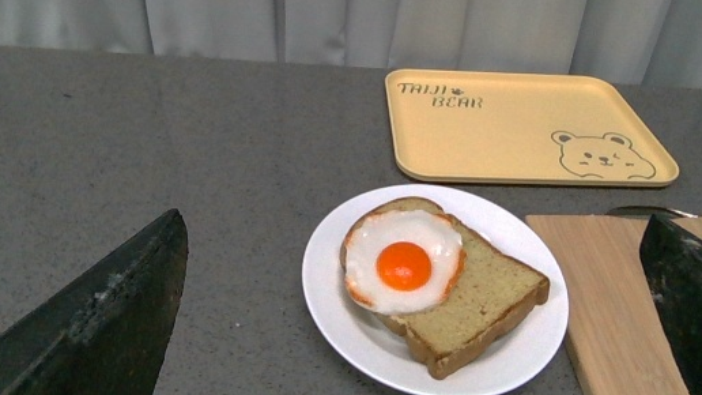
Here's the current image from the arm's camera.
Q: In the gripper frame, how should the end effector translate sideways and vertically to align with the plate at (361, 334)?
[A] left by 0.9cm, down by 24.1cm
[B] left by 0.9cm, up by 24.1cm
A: A
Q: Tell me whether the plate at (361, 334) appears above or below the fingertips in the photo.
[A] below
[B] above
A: A
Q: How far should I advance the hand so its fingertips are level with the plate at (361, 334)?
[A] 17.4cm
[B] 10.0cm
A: A
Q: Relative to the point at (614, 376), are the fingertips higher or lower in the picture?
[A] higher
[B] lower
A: A
